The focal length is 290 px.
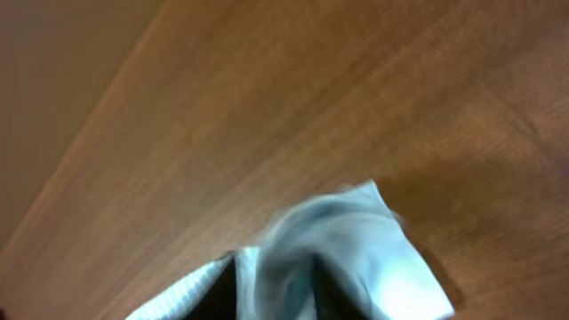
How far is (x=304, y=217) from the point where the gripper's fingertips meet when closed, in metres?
0.080

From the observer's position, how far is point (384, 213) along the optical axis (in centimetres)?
14.9

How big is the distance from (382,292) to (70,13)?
13.65 inches

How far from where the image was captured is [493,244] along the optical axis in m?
0.123

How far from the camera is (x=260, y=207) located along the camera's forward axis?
0.643 ft

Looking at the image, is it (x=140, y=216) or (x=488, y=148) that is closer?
(x=488, y=148)

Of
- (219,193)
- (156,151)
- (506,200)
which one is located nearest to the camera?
(506,200)

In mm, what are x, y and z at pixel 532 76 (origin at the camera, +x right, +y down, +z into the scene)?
(109, -36, 124)

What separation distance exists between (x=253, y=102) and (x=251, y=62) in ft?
0.108

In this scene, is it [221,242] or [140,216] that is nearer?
[221,242]

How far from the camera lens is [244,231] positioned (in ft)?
0.656

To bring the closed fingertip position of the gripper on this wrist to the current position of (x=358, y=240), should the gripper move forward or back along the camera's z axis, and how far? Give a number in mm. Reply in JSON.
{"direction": "forward", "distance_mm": 55}

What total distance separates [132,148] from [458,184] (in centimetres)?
29.0

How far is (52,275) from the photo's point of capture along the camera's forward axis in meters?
0.364

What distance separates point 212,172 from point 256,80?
0.078m

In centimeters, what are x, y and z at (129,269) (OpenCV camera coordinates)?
(-14.4, 10.5, 27.0)

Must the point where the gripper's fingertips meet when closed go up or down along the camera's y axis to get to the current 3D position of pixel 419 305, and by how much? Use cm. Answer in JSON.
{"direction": "down", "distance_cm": 3.2}

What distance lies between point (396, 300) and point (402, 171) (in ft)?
0.207

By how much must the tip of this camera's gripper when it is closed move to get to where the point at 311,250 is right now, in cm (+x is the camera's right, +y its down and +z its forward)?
(1.7, 1.6, 6.7)

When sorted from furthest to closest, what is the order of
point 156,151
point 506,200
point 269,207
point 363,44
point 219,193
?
point 156,151 > point 219,193 > point 269,207 > point 363,44 > point 506,200

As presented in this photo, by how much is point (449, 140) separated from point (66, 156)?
0.453m

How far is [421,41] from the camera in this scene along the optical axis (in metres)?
0.152

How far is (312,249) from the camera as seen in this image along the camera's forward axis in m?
0.162

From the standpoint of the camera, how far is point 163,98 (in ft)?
0.918

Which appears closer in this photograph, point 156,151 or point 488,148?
point 488,148

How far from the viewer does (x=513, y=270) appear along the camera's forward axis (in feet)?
0.388

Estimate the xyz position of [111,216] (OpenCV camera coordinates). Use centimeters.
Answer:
(-18.0, 6.1, 30.3)
